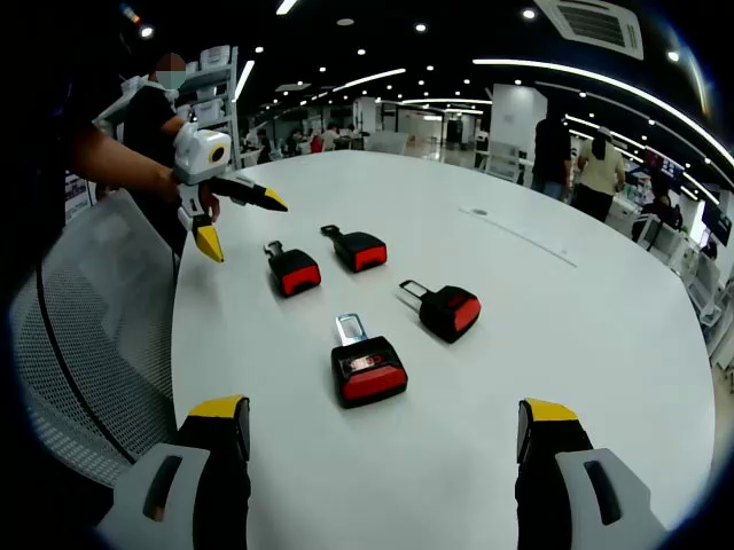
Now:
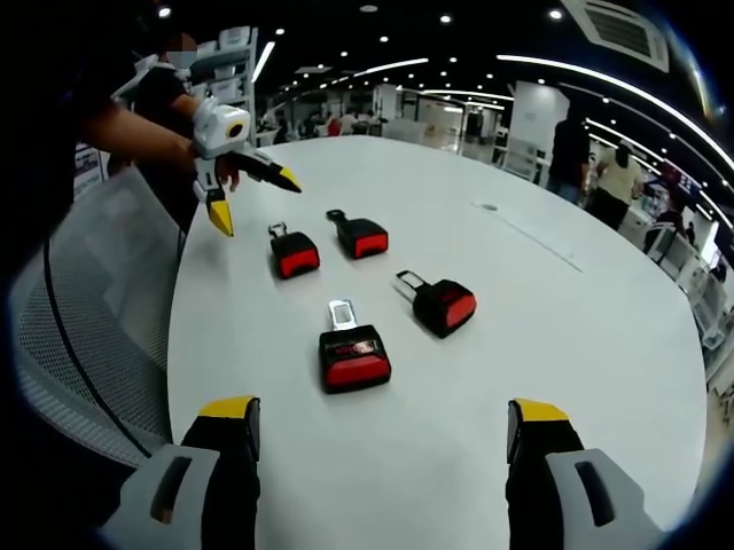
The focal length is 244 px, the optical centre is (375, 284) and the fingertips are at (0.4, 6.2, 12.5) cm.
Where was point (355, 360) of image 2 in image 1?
[371, 372]
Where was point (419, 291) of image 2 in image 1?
[423, 299]
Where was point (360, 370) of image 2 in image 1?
[377, 382]
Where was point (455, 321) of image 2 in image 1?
[463, 325]
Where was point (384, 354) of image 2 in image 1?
[400, 364]
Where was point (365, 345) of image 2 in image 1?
[379, 356]
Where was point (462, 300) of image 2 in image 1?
[468, 304]
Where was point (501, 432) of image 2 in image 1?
[511, 432]
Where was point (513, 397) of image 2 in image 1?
[523, 397]
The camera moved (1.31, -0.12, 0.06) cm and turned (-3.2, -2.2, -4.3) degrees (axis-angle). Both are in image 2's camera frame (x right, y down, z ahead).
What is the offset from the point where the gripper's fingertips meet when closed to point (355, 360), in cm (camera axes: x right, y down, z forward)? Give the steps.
In image 1: (371, 372)
Lens distortion: small
With the camera's turn undone = (371, 372) rotated by (3.2, 2.2, 4.3) degrees = (374, 357)
Shift in x = 374 − 355 = 19 px
Pixels from centre = 374 − 375 = -1 px
Depth = (focal length × move right − pixels from centre × move ahead) ÷ shift = (244 × 1.31 − (-1) × 0.06) ÷ 19 = (319.64 − (-0.06)) ÷ 19 = 319.7 ÷ 19 = 16.8 cm
Right of the camera ≈ -1.4 cm
Down from the camera ≈ 5.5 cm
From the fingertips = (right, down, depth) − fingertips = (-1.4, 5.5, 16.8) − (0.4, 6.2, 12.5) = (-1.8, -0.7, 4.3) cm
Would the fingertips close on that exact spot? no
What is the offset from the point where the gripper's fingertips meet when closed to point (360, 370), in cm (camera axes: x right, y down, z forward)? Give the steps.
In image 1: (377, 382)
Lens distortion: small
With the camera's turn undone = (377, 382) rotated by (3.2, 2.2, 4.3) degrees = (380, 367)
Shift in x = 380 − 360 = 20 px
Pixels from centre = 380 − 375 = 5 px
Depth = (focal length × move right − pixels from centre × move ahead) ÷ shift = (244 × 1.31 − 5 × 0.06) ÷ 20 = (319.64 − 0.3) ÷ 20 = 319.34 ÷ 20 = 16.0 cm
Right of the camera ≈ -1.0 cm
Down from the camera ≈ 6.0 cm
From the fingertips = (right, down, depth) − fingertips = (-1.0, 6.0, 16.0) − (0.4, 6.2, 12.5) = (-1.4, -0.2, 3.5) cm
Would the fingertips close on that exact spot? no
